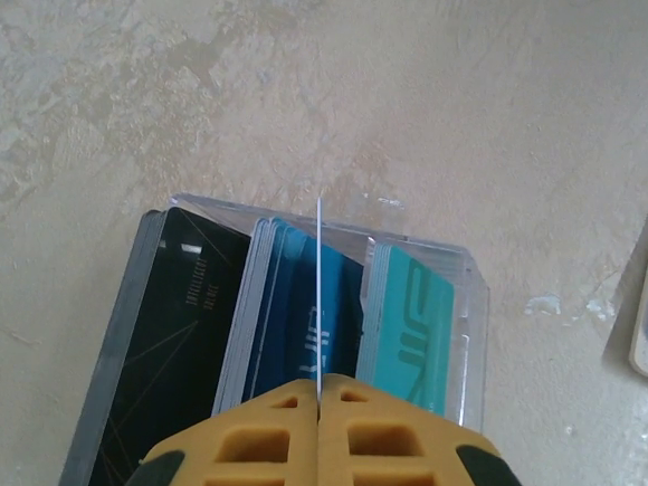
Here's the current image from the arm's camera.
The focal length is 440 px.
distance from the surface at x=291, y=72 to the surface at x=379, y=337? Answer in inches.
I'd say 6.3 inches.

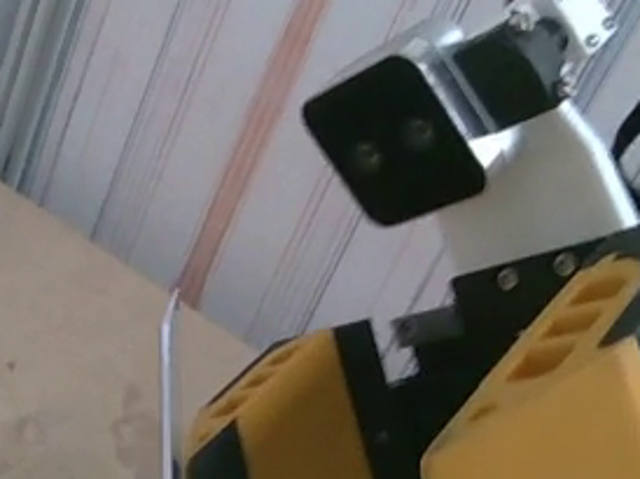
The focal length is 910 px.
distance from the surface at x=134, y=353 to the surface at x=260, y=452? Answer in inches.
I'd say 19.0 inches.

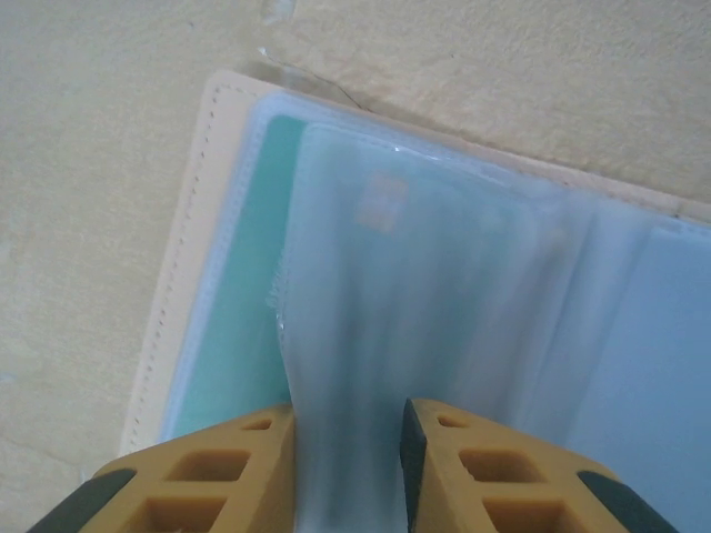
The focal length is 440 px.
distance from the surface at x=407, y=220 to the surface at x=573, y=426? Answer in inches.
I'd say 2.2 inches.

